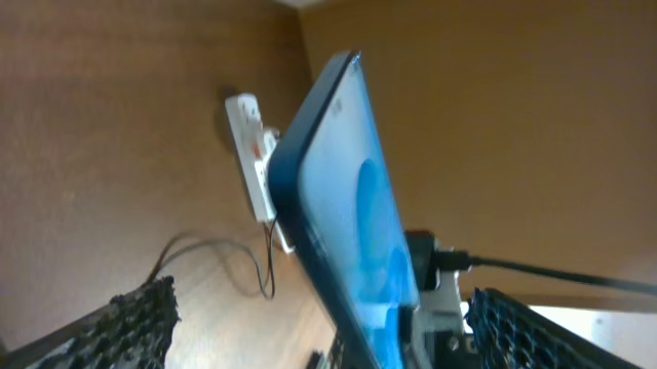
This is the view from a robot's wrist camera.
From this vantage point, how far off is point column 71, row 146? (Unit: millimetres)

298 millimetres

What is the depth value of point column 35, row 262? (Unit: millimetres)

263 millimetres

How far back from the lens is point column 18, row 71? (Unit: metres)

0.268 metres

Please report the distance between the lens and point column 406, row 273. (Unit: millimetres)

155 millimetres

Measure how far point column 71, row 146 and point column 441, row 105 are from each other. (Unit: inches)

28.3 inches

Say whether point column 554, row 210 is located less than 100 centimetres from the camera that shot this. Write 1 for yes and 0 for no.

1

